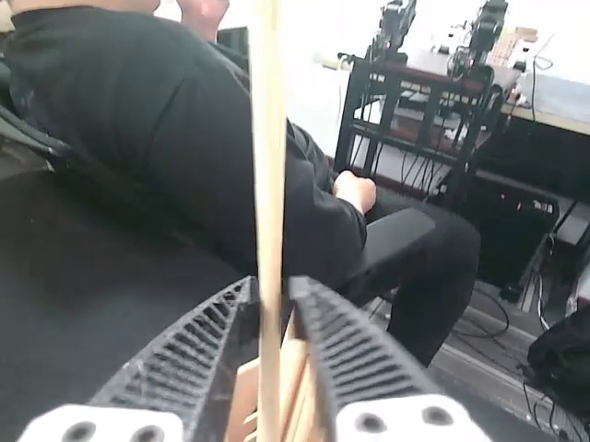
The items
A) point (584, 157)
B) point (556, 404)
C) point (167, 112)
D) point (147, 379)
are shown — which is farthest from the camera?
point (584, 157)

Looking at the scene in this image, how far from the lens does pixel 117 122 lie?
0.38m

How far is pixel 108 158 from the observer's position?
40.2 cm

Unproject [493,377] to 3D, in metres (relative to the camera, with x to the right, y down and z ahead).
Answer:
(0.490, 0.390, 1.010)

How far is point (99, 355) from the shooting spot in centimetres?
32.8

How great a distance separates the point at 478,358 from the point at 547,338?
164 millimetres

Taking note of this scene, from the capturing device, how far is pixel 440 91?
980mm

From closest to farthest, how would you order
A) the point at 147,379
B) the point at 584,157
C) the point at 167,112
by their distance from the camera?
the point at 147,379
the point at 167,112
the point at 584,157

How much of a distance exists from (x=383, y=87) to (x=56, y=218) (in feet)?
2.71

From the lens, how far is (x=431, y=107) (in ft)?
3.31

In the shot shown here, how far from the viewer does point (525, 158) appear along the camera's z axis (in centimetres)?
122.4

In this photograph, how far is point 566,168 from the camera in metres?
1.20

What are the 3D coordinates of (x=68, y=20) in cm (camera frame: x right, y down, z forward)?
(-19.6, -17.3, 37.3)

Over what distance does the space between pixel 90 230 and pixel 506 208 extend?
3.889 feet

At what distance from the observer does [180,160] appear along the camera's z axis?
384 millimetres

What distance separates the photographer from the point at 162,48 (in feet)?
1.23

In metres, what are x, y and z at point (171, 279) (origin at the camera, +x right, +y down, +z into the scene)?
(-0.112, 0.061, 0.397)

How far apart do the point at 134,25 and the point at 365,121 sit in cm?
81.4

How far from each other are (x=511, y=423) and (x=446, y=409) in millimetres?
303

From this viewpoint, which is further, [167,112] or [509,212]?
[509,212]

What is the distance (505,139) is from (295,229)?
1.02 m

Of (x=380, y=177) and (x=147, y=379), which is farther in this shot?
(x=380, y=177)
